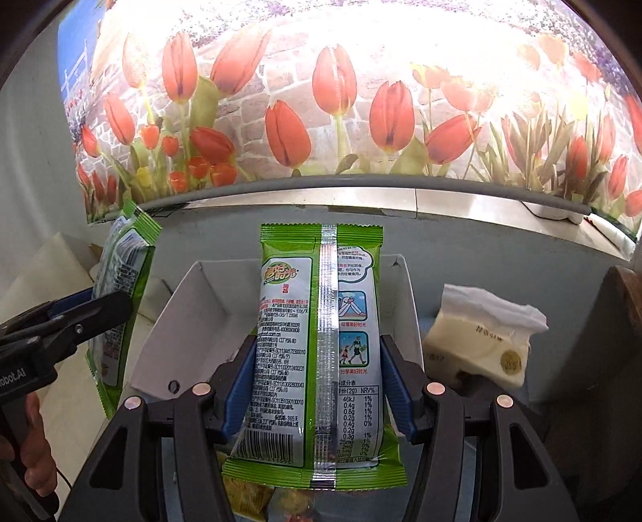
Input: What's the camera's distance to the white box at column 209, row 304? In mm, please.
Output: 360
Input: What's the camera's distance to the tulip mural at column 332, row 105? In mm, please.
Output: 259
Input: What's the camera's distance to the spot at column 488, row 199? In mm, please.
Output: 351
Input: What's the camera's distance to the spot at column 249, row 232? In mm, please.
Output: 473
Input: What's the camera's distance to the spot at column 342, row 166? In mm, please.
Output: 319
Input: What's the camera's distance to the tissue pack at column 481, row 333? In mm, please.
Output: 224
